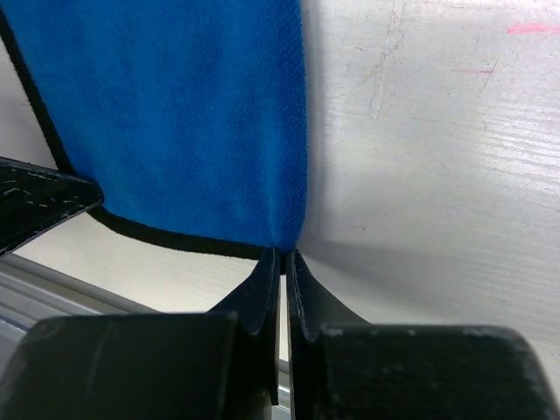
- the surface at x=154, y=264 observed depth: 8.1 in
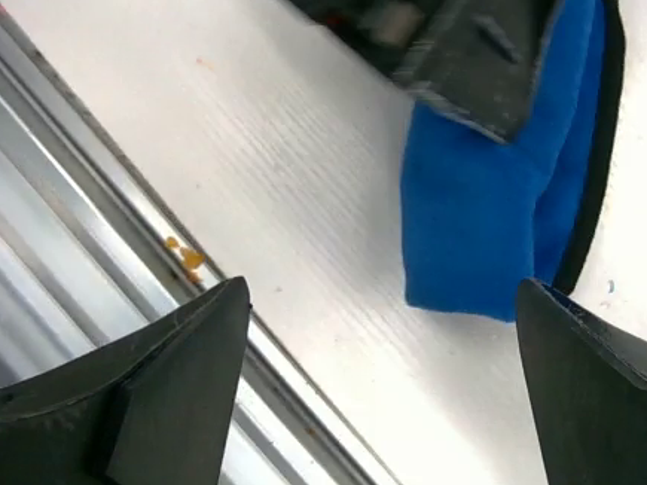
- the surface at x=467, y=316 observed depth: 9.7 in
